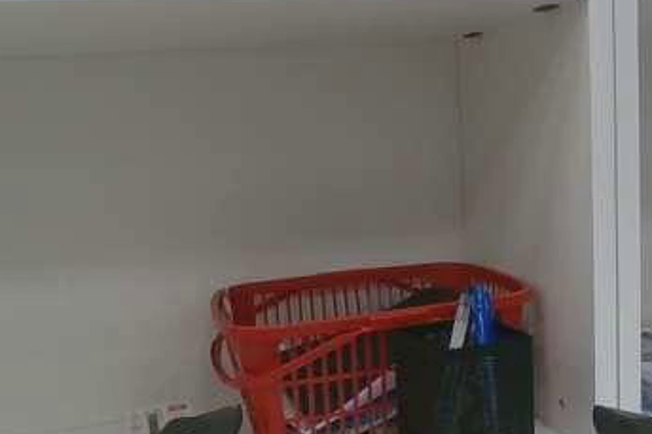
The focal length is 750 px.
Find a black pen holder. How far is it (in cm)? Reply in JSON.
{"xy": [465, 400], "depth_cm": 47.2}
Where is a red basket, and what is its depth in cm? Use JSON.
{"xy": [306, 340], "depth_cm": 52.5}
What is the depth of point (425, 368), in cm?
47.9
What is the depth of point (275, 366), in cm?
52.5
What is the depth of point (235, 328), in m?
0.518
